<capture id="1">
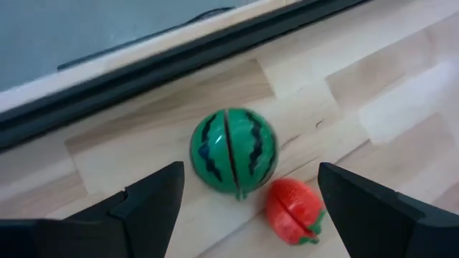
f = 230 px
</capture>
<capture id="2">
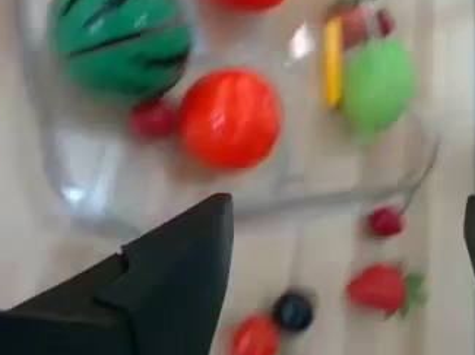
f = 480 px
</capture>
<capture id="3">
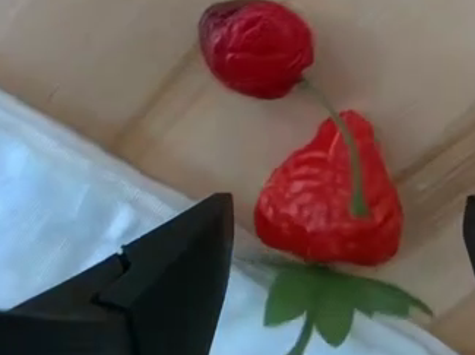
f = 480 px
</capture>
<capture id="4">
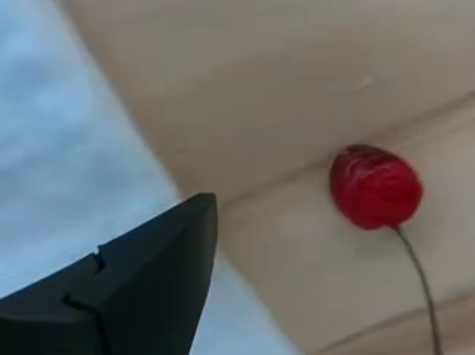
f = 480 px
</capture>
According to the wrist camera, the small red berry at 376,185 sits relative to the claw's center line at 0.2 inches up.
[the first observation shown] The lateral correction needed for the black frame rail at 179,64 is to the left.
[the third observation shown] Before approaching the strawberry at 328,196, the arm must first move 0.2 inches to the left and 0.3 inches up.
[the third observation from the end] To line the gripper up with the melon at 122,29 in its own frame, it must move 1.1 inches up.
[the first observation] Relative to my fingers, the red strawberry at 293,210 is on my right.
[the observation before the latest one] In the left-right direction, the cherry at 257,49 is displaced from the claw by 0.8 inches to the left.
